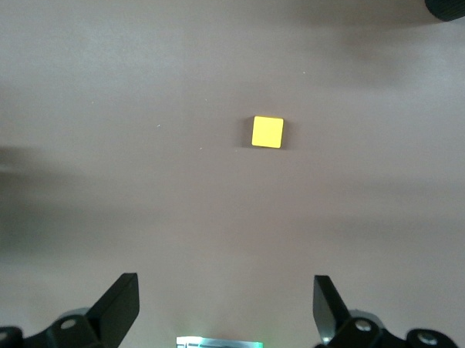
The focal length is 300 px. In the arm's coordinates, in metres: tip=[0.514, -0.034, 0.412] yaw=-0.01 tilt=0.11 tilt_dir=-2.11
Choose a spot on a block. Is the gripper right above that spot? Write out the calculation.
Block: pixel (267, 127)
Going straight down, the gripper lands at: (252, 160)
Error right in the image ≈ 0.028 m
Error up in the image ≈ 0.065 m
Image right, in the arm's axes = (cos(yaw), sin(yaw)) = (cos(-0.01), sin(-0.01)) = (1.000, -0.010)
Image up, in the arm's axes = (-sin(yaw), cos(yaw)) = (0.010, 1.000)
Move = error right · image right + error up · image up = 0.028 · (1.000, -0.010) + 0.065 · (0.010, 1.000) = (0.029, 0.065) m
New position = tip + move = (0.514, -0.034) + (0.029, 0.065) = (0.543, 0.031) m
Length of the move = √(0.029² + 0.065²) = 0.071 m
Lined up (within 0.02 m)? 0.071 ≥ 0.02, so no
